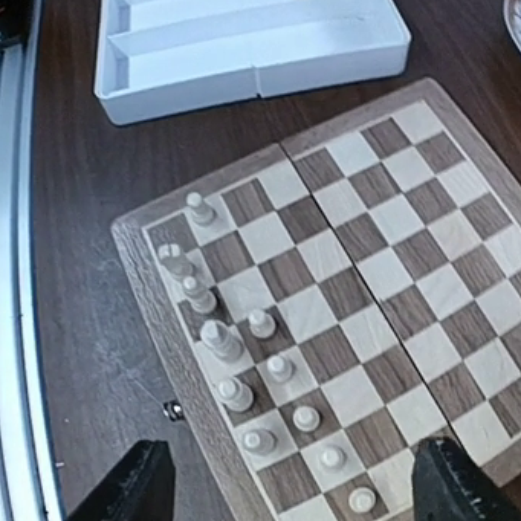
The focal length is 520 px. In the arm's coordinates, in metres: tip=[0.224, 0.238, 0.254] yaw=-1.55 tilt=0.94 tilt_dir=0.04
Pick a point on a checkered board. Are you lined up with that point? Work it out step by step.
Checkered board: pixel (428, 301)
Going straight down, the gripper lands at: (306, 467)
Offset right in the image ~ 0.082 m
Offset up in the image ~ 0.102 m
Image right, in the arm's axes = (cos(yaw), sin(yaw)) = (cos(-1.55), sin(-1.55)) = (0.021, -1.000)
Image up, in the arm's axes = (-sin(yaw), cos(yaw)) = (1.000, 0.021)
Move = offset right * image right + offset up * image up = 0.082 * (0.021, -1.000) + 0.102 * (1.000, 0.021) = (0.104, -0.080) m
New position = tip + move = (0.224, 0.238) + (0.104, -0.080) = (0.328, 0.158) m
Distance to move = sqrt(0.104**2 + (-0.080)**2) = 0.131 m
Lined up (within 0.02 m)? 0.131 >= 0.02, so no
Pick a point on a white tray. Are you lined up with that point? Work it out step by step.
White tray: pixel (211, 34)
Going straight down, the gripper lands at: (306, 467)
Offset right in the image ~ -0.079 m
Offset up in the image ~ 0.371 m
Image right, in the arm's axes = (cos(yaw), sin(yaw)) = (cos(-1.55), sin(-1.55)) = (0.021, -1.000)
Image up, in the arm's axes = (-sin(yaw), cos(yaw)) = (1.000, 0.021)
Move = offset right * image right + offset up * image up = -0.079 * (0.021, -1.000) + 0.371 * (1.000, 0.021) = (0.369, 0.087) m
New position = tip + move = (0.224, 0.238) + (0.369, 0.087) = (0.593, 0.325) m
Distance to move = sqrt(0.369**2 + 0.087**2) = 0.379 m
Lined up (within 0.02 m)? 0.379 >= 0.02, so no
